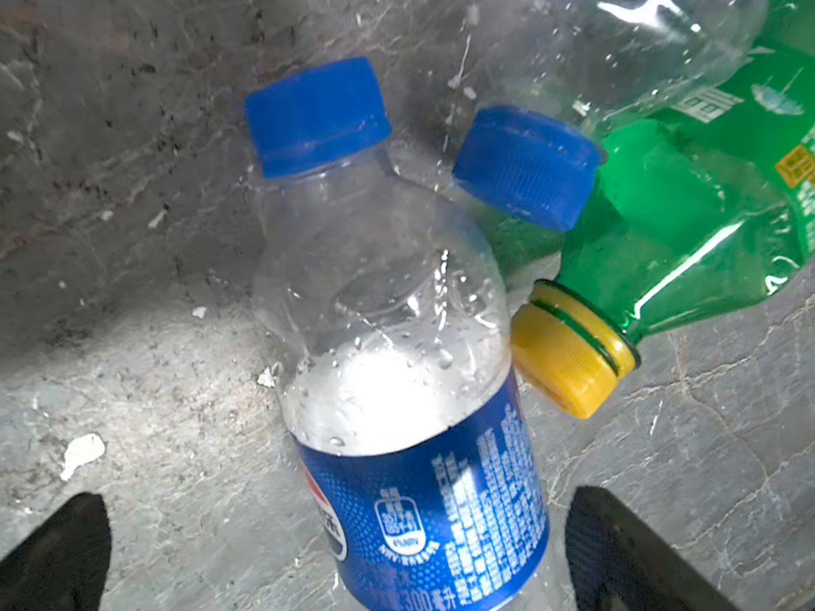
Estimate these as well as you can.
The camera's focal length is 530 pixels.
Camera-to-yellow cap seen at (570, 356) range? Answer in centimeters. Return JSON. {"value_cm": 13.1}
Within 3 centimetres, is the end effector aimed at the yellow cap seen at (570, 356)? Return JSON. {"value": false}
